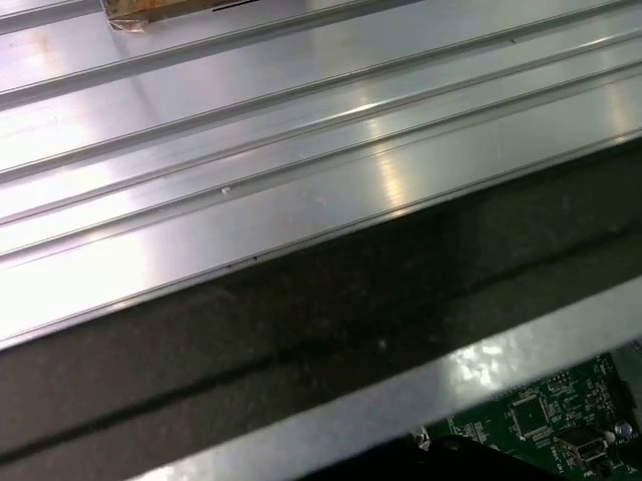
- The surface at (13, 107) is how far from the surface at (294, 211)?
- 15.1 centimetres.
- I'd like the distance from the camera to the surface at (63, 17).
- 20.5 centimetres.
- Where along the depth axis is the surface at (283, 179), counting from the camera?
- 20.8 centimetres.
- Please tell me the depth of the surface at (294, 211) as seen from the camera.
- 20.7 centimetres.
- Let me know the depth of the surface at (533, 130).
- 22.4 centimetres.
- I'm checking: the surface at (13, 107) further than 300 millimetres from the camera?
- No.
